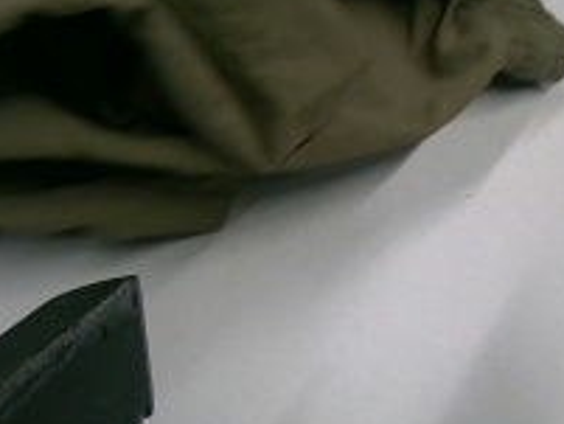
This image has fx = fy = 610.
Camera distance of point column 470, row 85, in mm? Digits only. 202
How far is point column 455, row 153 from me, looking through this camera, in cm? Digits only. 19.2
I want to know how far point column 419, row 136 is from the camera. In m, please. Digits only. 0.188
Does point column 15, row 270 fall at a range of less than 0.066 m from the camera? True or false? False
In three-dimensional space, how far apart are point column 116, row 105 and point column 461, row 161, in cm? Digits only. 10.2
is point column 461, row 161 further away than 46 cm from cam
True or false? False
